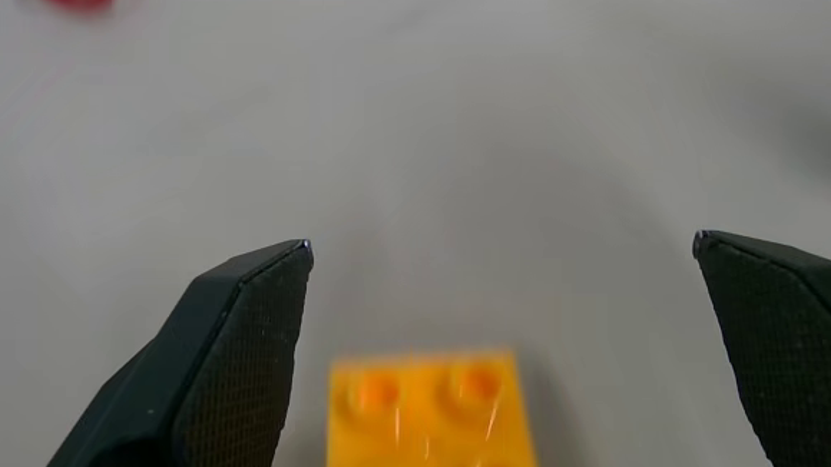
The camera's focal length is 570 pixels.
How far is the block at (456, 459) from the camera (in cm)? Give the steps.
Actual size ≈ 3.7 cm
Opposite edges: (327, 459), (535, 459)
Apparent size = 535 - 327 = 208 px
Depth = focal length · actual size / apparent size = 570 · 3.7 / 208 = 10.1 cm
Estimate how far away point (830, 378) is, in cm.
6.6
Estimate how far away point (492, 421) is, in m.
0.11
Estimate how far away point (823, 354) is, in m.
0.07
